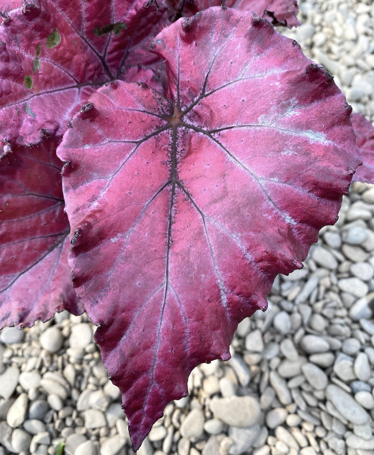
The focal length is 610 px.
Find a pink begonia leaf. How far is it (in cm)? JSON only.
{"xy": [198, 197], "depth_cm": 22.8}
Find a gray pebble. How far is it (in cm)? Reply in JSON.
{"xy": [236, 410], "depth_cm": 31.5}
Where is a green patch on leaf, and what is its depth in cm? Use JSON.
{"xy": [110, 28], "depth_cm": 25.1}
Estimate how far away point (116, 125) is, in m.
0.23
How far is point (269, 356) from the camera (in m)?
0.34
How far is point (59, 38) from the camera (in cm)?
24.3
